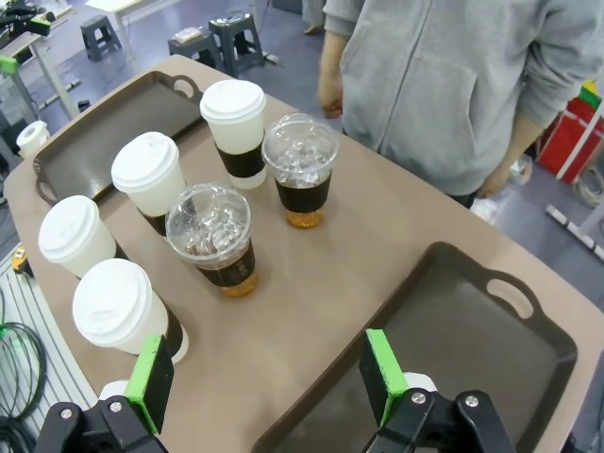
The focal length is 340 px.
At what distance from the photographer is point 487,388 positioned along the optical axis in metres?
0.37

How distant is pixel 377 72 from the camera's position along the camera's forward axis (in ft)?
1.78

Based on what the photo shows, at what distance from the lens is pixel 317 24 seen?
2.61 m

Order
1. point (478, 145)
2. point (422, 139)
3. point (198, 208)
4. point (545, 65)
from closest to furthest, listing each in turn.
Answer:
1. point (198, 208)
2. point (545, 65)
3. point (478, 145)
4. point (422, 139)

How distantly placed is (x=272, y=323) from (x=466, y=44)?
0.49 meters

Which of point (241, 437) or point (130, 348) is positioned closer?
point (130, 348)

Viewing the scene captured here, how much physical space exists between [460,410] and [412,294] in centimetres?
38.5

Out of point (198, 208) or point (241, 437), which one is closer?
point (198, 208)

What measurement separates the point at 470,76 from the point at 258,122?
0.33 meters

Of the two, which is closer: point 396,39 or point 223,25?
point 396,39

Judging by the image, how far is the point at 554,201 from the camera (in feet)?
5.50

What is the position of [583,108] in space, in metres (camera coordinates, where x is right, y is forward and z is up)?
(1.697, 1.449, 0.776)

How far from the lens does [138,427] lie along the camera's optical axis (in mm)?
70

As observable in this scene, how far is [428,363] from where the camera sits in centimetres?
39.7

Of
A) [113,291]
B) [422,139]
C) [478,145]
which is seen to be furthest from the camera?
[422,139]

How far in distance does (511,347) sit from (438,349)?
0.383 ft

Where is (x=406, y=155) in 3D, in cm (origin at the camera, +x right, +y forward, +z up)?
(19.7, 62.1, 15.5)

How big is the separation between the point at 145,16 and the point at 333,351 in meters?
4.52

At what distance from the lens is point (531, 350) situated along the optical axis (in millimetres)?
393

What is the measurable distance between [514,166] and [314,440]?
1959 mm

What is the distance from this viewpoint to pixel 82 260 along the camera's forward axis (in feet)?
1.10

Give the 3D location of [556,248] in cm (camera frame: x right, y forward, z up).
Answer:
(138.5, 150.5, -6.7)

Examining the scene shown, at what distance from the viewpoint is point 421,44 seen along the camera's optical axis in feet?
1.48
